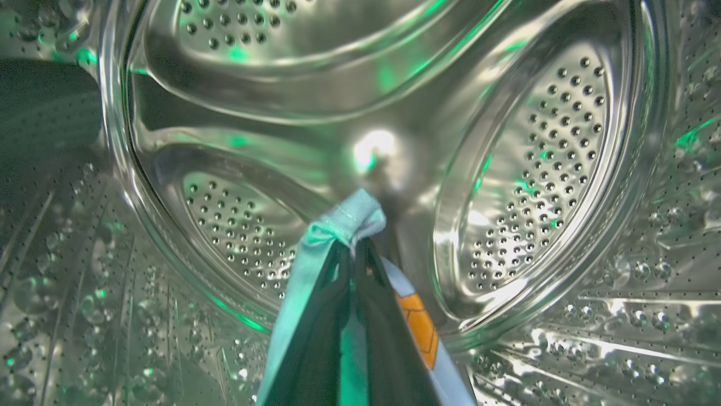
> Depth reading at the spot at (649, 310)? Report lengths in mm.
The spot at (649, 310) sits about 236 millimetres away.
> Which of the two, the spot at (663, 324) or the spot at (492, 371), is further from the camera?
The spot at (492, 371) lies farther out.
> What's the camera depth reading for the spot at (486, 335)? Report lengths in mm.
Maybe 333 millimetres.
